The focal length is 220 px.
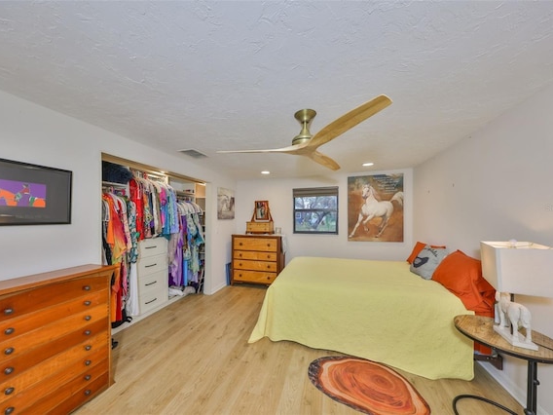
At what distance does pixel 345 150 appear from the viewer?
8.89ft

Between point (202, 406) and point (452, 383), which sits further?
point (452, 383)

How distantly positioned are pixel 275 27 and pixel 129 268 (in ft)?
9.58

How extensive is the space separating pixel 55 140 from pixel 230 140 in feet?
4.64

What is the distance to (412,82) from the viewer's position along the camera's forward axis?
1.34 metres

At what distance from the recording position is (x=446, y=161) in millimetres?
2733

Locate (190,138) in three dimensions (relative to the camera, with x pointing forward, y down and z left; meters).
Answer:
(2.23, -0.73, 0.92)

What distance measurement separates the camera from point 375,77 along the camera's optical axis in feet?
4.21

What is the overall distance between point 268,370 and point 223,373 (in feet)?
1.30

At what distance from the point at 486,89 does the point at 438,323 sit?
1842 millimetres

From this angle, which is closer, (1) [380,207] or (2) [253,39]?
(2) [253,39]

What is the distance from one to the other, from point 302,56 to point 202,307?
335cm

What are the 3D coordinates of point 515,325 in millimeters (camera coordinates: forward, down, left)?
(1347, 707, -1425)

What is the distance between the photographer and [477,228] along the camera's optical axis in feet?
7.10

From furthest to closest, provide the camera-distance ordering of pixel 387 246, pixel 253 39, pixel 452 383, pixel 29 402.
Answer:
pixel 387 246 > pixel 452 383 > pixel 29 402 > pixel 253 39

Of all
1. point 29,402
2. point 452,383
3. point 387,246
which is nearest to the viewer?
point 29,402

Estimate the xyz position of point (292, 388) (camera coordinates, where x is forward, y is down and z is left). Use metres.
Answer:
(1.74, 1.46, -0.12)

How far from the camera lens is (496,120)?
6.22 ft

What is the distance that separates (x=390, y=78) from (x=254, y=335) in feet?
8.41

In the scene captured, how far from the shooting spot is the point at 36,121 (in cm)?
153

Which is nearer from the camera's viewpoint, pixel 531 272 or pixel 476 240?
pixel 531 272

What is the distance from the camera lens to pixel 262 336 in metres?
2.35

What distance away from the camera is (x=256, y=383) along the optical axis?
1780mm
